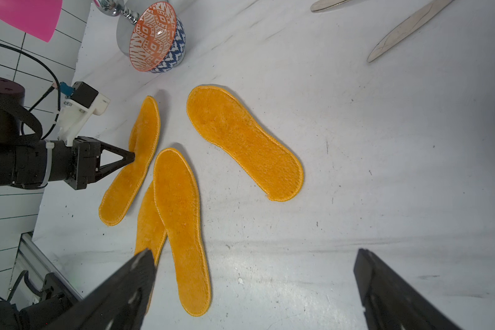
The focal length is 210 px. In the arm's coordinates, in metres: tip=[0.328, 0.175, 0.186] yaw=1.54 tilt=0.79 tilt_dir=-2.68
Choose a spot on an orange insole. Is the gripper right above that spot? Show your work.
Orange insole: pixel (221, 119)
Going straight down, the gripper lands at: (319, 220)
Error right in the picture ≈ -0.140 m
Error up in the picture ≈ 0.133 m
Picture right, in the arm's axes = (cos(yaw), sin(yaw)) = (cos(1.54), sin(1.54)) = (0.031, 1.000)
Picture up, in the arm's axes = (-sin(yaw), cos(yaw)) = (-1.000, 0.031)
Move = error right * picture right + error up * picture up = -0.140 * (0.031, 1.000) + 0.133 * (-1.000, 0.031) = (-0.137, -0.136) m
Goal = tip + move = (0.328, 0.175) + (-0.137, -0.136) = (0.191, 0.039) m
Distance to move = sqrt((-0.137)^2 + (-0.136)^2) = 0.193 m
Lined up (within 0.02 m)? 0.193 >= 0.02, so no
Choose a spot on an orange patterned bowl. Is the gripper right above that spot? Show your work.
Orange patterned bowl: pixel (156, 44)
Going straight down, the gripper lands at: (319, 220)
Error right in the picture ≈ -0.285 m
Error up in the picture ≈ 0.287 m
Picture right, in the arm's axes = (cos(yaw), sin(yaw)) = (cos(1.54), sin(1.54)) = (0.031, 1.000)
Picture up, in the arm's axes = (-sin(yaw), cos(yaw)) = (-1.000, 0.031)
Move = error right * picture right + error up * picture up = -0.285 * (0.031, 1.000) + 0.287 * (-1.000, 0.031) = (-0.296, -0.276) m
Goal = tip + move = (0.328, 0.175) + (-0.296, -0.276) = (0.032, -0.101) m
Distance to move = sqrt((-0.296)^2 + (-0.276)^2) = 0.405 m
Lined up (within 0.02 m)? 0.405 >= 0.02, so no
